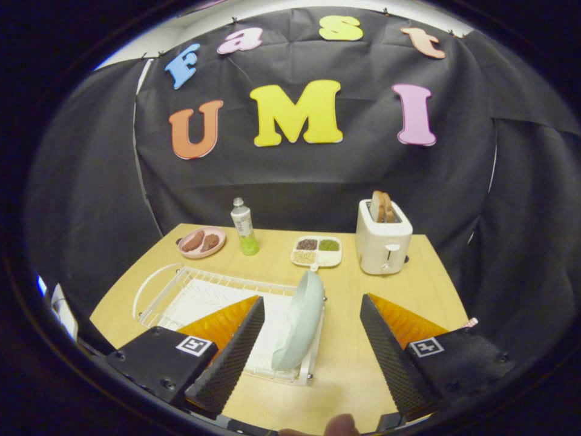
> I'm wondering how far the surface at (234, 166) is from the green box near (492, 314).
not in frame
> Of the surface at (299, 137) and the table near (348, 363), which has the smaller depth?
the table near (348, 363)
> how far the surface at (338, 283) from the toaster near (383, 245)
~17.1cm
